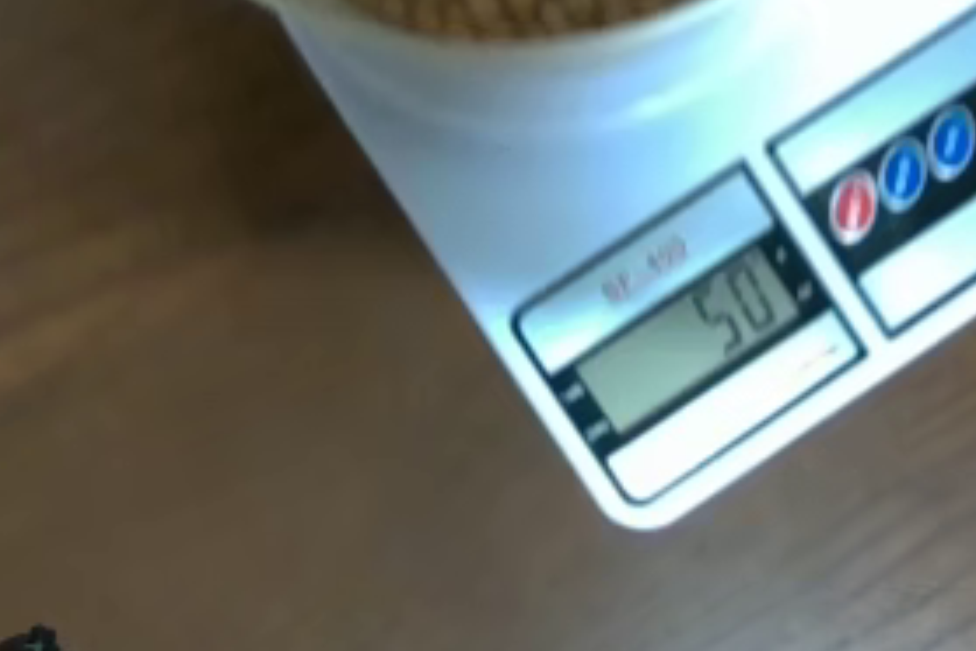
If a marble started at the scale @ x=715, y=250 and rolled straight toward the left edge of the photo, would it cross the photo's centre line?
yes
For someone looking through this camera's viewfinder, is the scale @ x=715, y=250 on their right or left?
right
